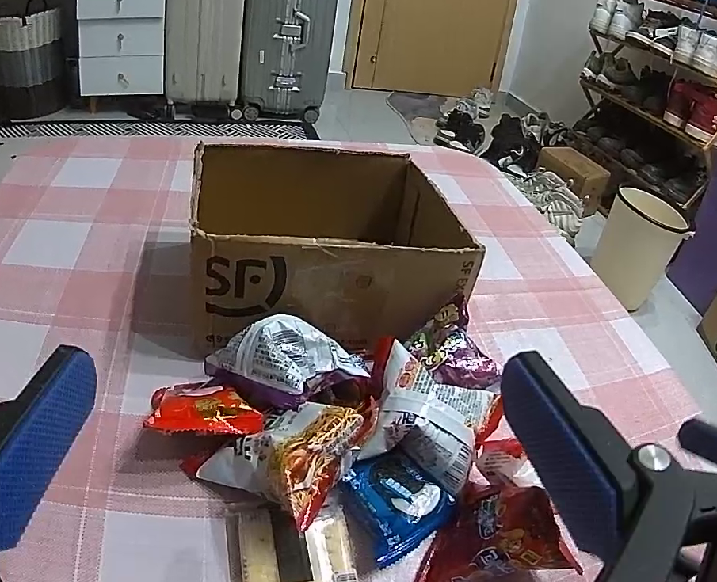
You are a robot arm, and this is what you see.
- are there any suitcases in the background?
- yes, there are suitcases standing near the back wall.
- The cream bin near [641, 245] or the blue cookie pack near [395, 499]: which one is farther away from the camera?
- the cream bin
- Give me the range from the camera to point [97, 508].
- about 9.3 inches
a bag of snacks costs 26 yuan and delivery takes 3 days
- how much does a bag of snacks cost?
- 26 yuan
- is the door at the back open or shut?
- the door looks shut.
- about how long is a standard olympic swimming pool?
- an olympic swimming pool is 50 metres long.
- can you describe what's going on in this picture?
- a pile of colourful snack packets sits in front of a cardboard box on a table with a checked cloth, with two dark gripper fingers at the sides. behind the table there are suitcases, a white drawer unit, a door and a rack full of shoes.
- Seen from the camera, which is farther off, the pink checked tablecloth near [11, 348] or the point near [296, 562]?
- the pink checked tablecloth
